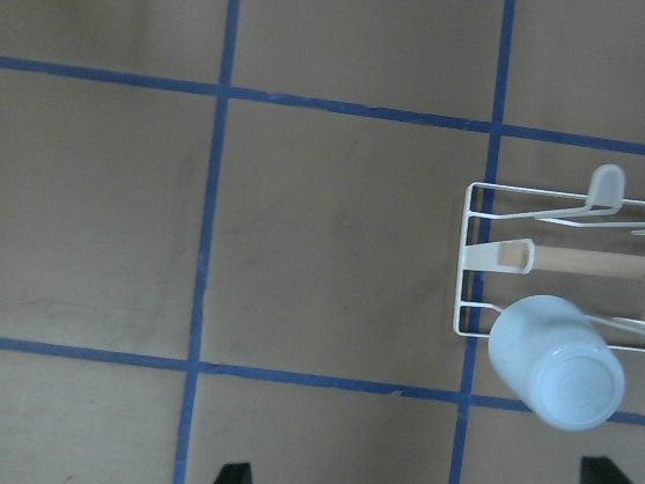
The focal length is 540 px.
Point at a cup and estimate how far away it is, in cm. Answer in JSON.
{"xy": [549, 353], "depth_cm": 32.2}
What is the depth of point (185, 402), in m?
0.465
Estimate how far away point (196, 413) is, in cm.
46.5
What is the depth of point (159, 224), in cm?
46.1
